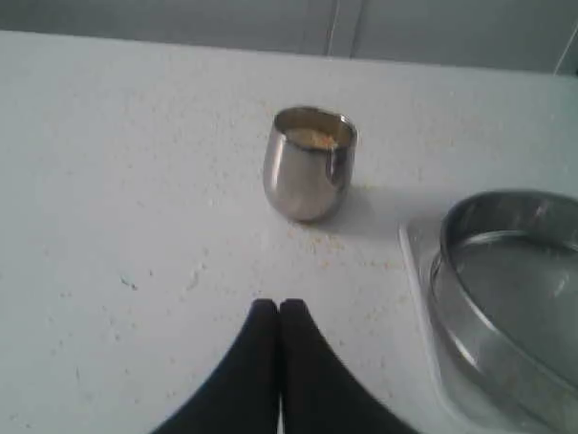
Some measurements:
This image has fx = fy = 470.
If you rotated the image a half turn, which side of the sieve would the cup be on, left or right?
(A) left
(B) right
(B) right

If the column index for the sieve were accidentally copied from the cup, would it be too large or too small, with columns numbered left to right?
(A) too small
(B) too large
(A) too small

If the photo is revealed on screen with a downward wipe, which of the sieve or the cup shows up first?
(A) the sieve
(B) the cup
(B) the cup

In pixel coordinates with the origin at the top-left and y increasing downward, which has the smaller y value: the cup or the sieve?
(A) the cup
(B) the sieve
(A) the cup

